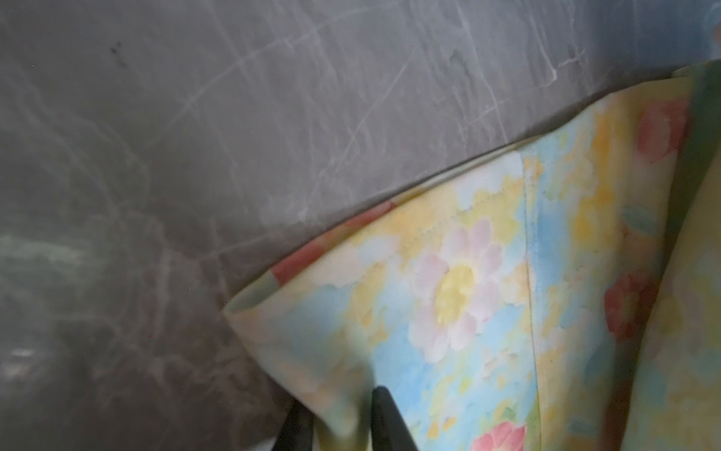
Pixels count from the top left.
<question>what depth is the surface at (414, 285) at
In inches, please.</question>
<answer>4.2</answer>
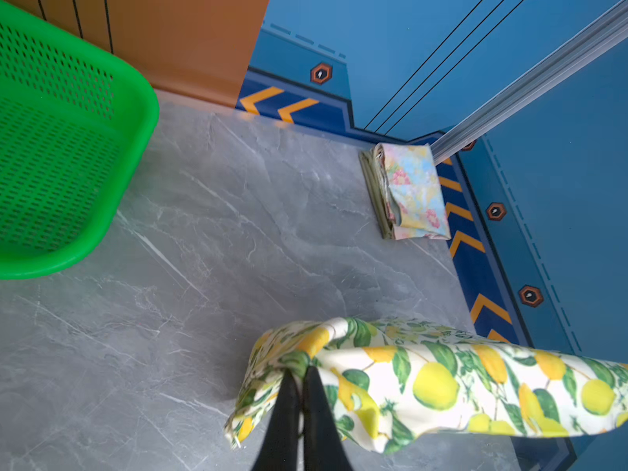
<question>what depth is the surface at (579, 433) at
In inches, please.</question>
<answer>7.9</answer>
